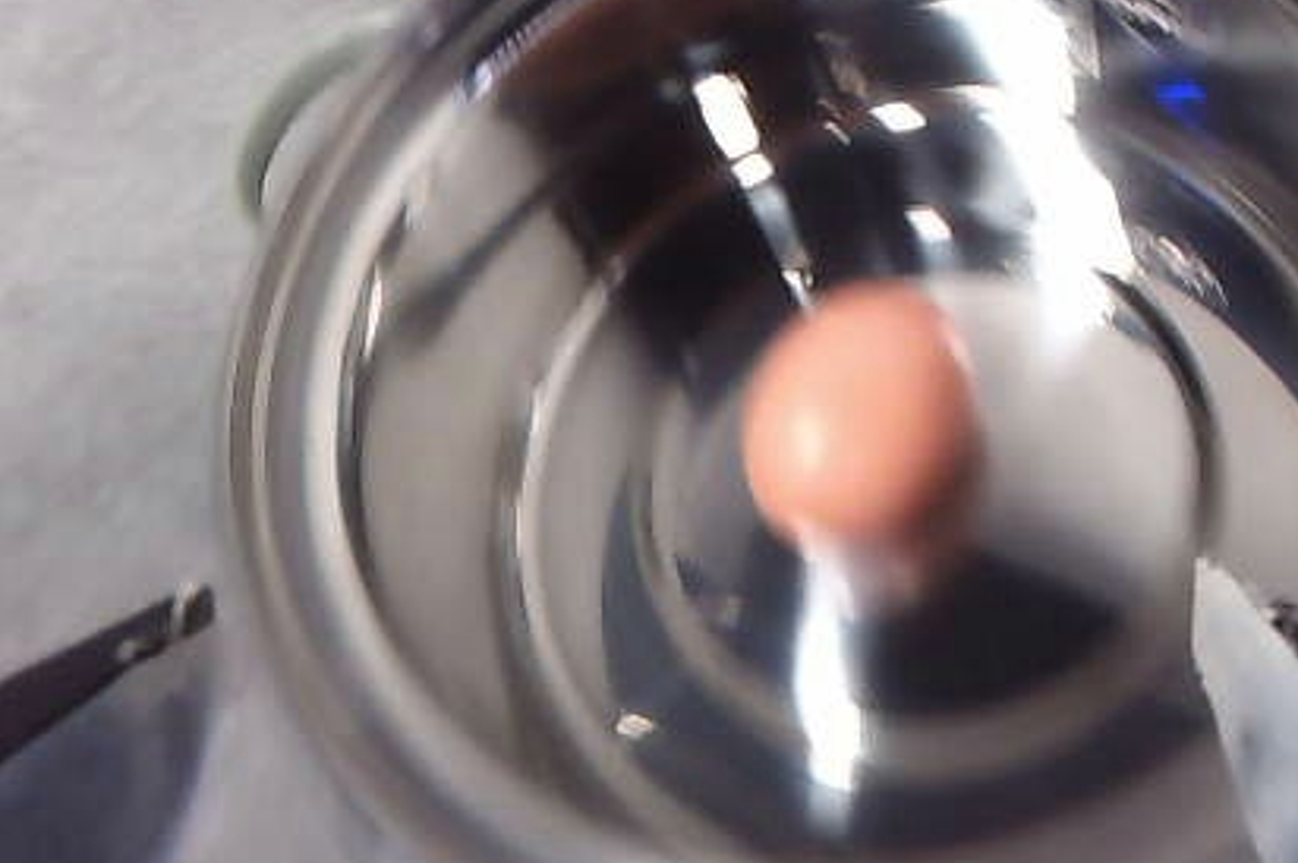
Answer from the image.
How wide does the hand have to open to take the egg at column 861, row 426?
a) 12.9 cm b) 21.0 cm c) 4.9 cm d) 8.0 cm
c
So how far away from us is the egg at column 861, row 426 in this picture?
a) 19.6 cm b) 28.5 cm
b
